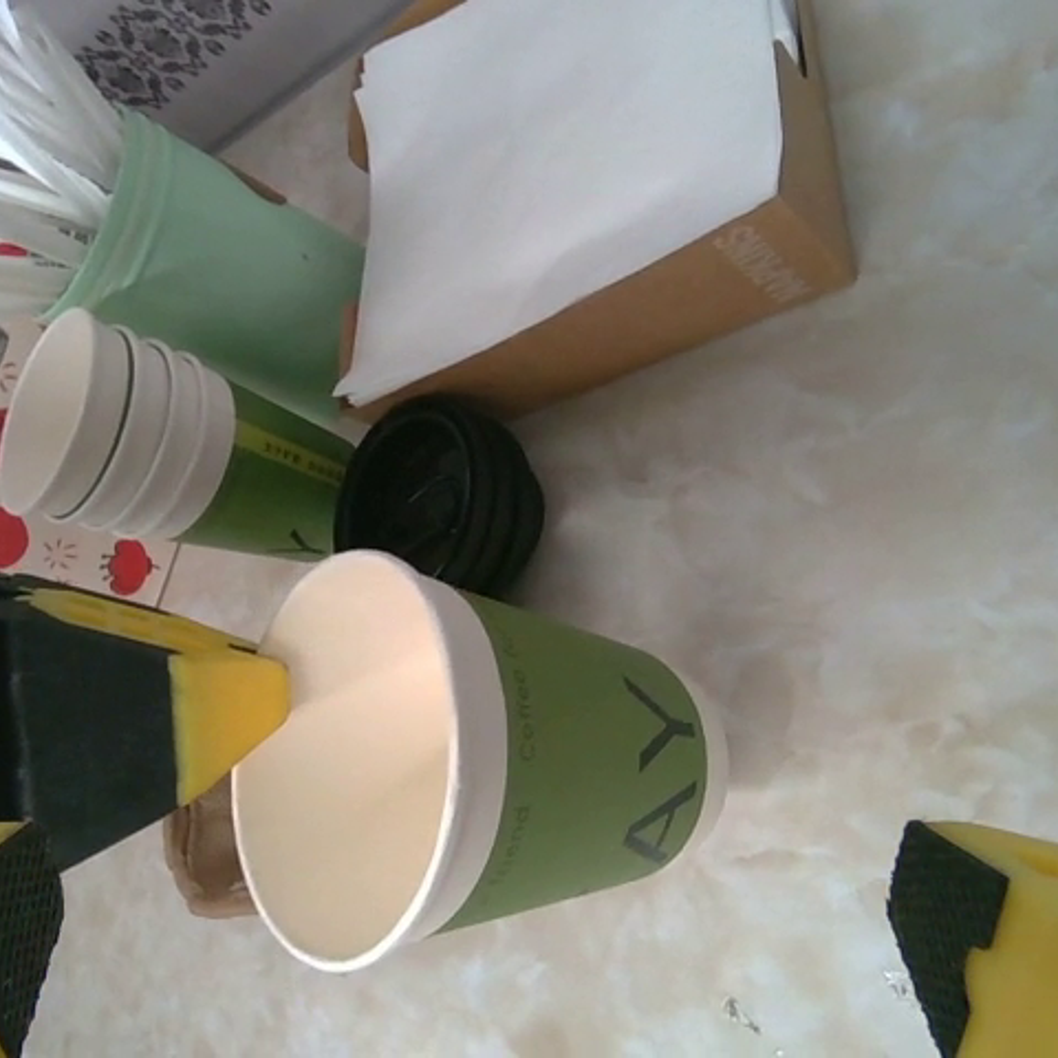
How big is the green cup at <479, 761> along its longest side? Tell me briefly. Looks like 115 mm.
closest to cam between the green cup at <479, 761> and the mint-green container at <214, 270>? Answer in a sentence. It looks like the green cup is nearer.
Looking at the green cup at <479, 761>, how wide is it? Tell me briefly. Approximately 76 mm.
